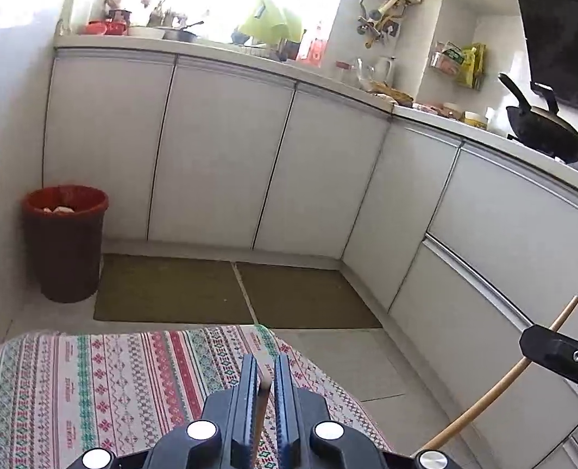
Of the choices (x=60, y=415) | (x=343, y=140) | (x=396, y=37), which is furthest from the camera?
(x=396, y=37)

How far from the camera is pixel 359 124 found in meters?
1.207

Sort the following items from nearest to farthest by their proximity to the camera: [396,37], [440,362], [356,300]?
[440,362], [356,300], [396,37]

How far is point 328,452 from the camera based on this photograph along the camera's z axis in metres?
0.066

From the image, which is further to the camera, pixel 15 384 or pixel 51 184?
pixel 51 184

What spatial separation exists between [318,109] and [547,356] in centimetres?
112.5

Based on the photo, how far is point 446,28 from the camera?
1.349 meters

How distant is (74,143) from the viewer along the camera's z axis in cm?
89.8

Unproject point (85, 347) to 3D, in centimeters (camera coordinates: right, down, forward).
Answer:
(-30.8, 16.1, 41.6)

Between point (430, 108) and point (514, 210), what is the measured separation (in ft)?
2.676

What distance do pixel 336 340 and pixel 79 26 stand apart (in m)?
1.396

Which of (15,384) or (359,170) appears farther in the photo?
(359,170)

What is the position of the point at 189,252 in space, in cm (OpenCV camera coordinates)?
(-37.7, 6.4, 123.3)

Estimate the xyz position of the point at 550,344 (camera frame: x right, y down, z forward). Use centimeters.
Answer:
(14.3, 5.2, 13.2)

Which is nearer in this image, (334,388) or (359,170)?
(334,388)

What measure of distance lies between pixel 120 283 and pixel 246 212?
520 millimetres

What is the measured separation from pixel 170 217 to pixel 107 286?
33.0 centimetres

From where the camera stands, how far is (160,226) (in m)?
1.140

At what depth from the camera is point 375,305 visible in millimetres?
1262

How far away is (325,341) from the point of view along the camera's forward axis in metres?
1.042

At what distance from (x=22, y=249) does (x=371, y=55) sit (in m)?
1.815

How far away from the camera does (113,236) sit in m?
1.090

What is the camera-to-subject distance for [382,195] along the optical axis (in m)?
1.254
